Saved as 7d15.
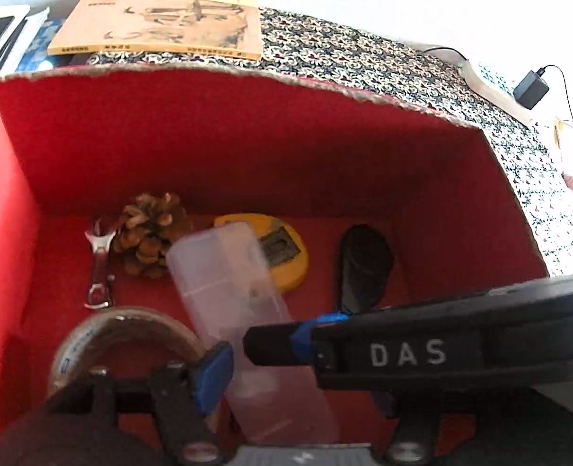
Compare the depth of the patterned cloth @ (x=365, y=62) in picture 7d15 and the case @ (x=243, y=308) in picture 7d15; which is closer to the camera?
The case.
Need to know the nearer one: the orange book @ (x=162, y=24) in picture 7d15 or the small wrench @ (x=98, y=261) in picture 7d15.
The small wrench.
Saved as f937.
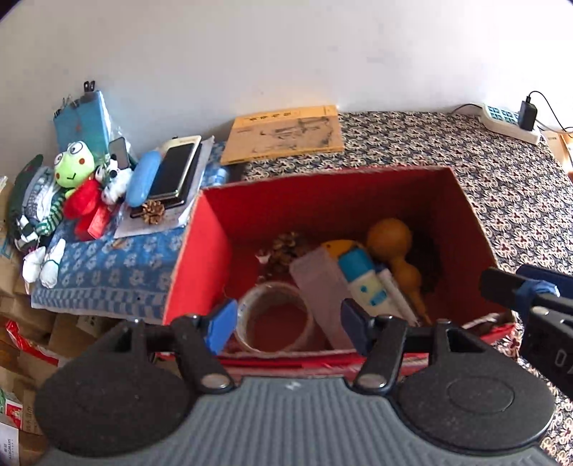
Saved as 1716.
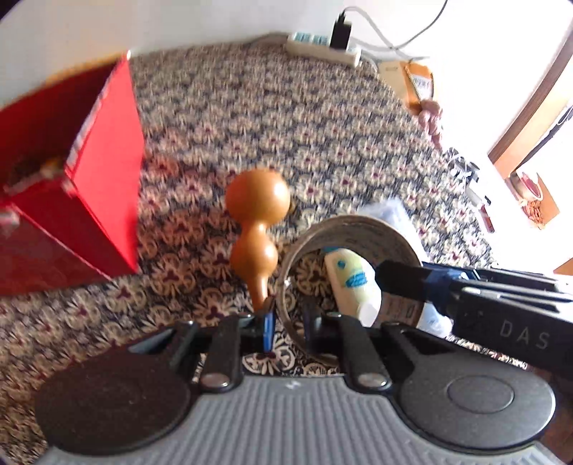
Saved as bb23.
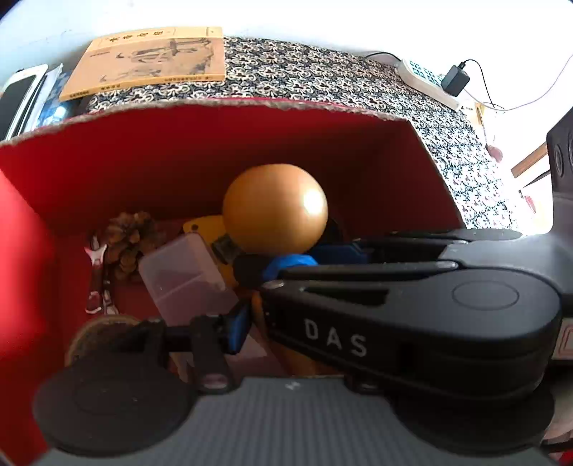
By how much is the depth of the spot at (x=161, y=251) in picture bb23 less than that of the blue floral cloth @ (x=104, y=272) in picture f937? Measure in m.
0.27m.
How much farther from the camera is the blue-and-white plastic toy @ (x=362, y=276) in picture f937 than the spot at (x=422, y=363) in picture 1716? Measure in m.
0.23m.
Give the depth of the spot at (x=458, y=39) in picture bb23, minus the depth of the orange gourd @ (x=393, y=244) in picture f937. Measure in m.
0.12m.
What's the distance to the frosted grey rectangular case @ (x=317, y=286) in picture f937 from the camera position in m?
~0.29m.
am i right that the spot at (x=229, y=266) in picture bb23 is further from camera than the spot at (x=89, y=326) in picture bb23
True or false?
True.
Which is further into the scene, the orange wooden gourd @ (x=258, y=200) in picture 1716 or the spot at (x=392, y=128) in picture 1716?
The spot at (x=392, y=128) in picture 1716.
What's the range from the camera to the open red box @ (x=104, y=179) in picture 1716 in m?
~0.17m.
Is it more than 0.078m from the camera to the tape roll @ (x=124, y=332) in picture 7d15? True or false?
True.
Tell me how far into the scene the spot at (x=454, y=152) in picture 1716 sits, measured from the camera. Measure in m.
~0.60m.
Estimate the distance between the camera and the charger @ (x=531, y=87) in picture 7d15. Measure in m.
~0.47m.
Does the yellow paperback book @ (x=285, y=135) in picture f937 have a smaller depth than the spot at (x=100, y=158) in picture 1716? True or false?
False.
